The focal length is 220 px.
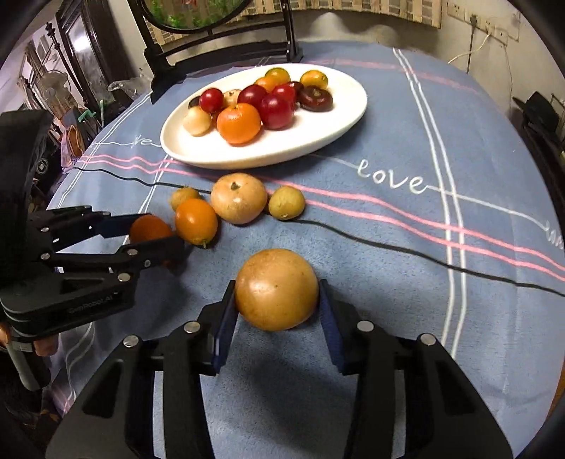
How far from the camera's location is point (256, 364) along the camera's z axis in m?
0.121

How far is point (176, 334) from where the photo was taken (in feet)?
0.224

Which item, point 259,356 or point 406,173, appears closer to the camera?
point 259,356

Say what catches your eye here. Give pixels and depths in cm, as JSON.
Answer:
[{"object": "tan round fruit", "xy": [275, 290], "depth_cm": 10.0}]

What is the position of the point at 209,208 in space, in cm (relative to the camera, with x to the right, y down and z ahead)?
(-5.5, -1.7, 16.3)

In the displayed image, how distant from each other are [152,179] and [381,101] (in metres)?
0.309

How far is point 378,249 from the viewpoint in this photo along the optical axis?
14.3cm

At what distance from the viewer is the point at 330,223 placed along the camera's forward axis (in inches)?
6.32

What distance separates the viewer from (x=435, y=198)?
151 millimetres

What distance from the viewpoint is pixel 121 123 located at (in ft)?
1.207

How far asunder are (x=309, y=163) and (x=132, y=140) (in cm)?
33.1

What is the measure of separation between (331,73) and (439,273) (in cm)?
28.6

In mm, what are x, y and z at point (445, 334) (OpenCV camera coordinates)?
(113, 71, 103)

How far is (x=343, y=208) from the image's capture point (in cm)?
16.4

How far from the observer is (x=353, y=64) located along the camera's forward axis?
0.963ft

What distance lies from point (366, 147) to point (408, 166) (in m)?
0.047

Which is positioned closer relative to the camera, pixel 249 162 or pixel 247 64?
pixel 249 162

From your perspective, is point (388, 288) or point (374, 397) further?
point (388, 288)
